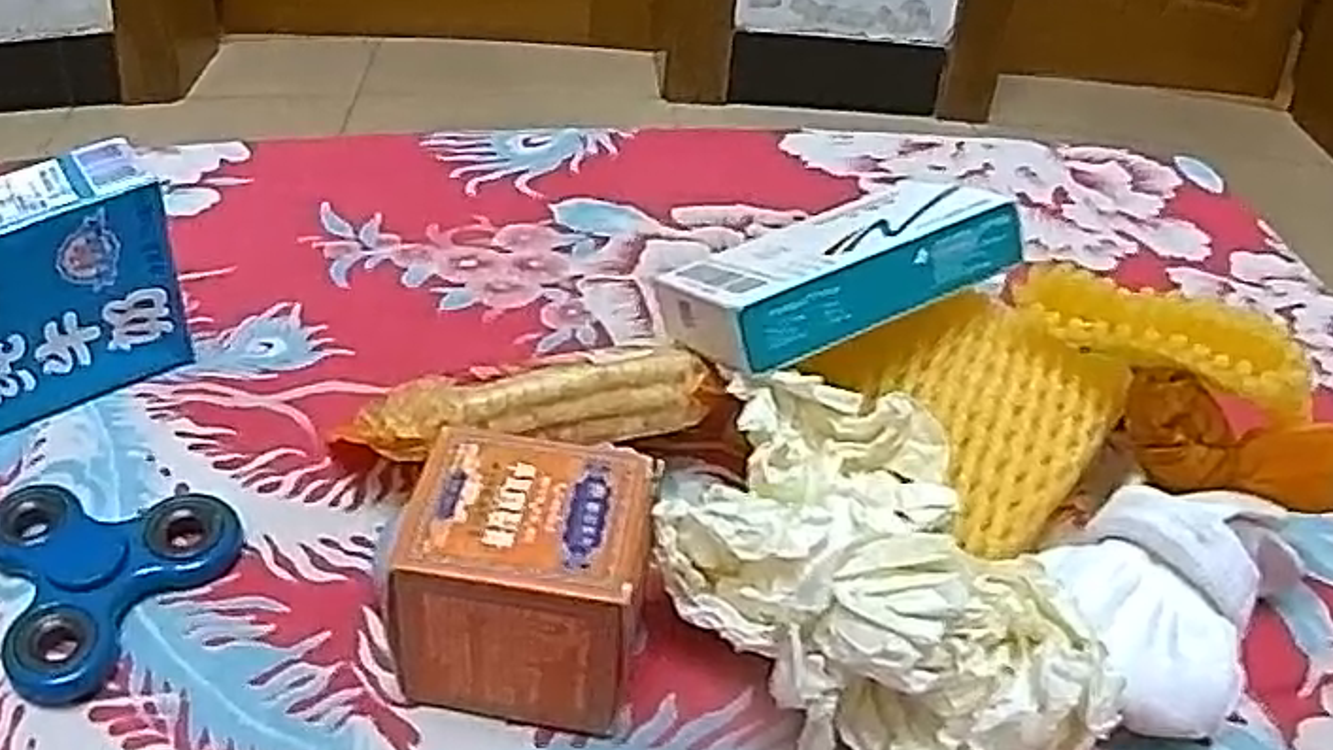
### Give a pixel on the blue fidget spinner, and its distance along the optical axis in metres.
108,586, 0.26 metres

### What's the actual width across the orange box (metres)? No need to be exact.
Roughly 0.05 metres.

### depth from camera for the teal box at pixel 839,280
(in metres) No need to be exact.
Roughly 0.28 metres.

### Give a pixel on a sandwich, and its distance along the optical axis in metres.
There isn't a sandwich in this view.

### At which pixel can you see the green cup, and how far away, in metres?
No green cup in view, so I can't say.

